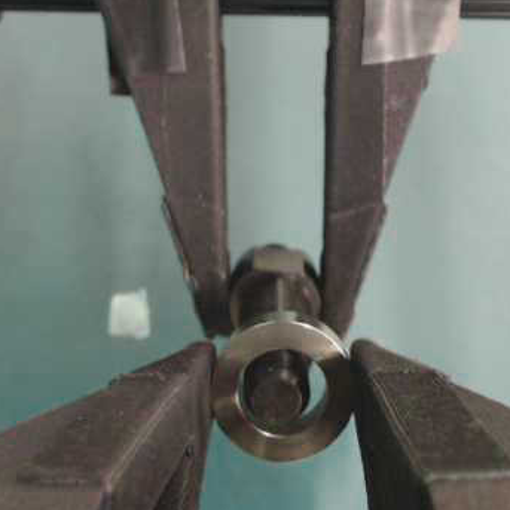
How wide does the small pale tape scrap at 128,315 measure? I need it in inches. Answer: 0.5
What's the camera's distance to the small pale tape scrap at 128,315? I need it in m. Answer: 0.277
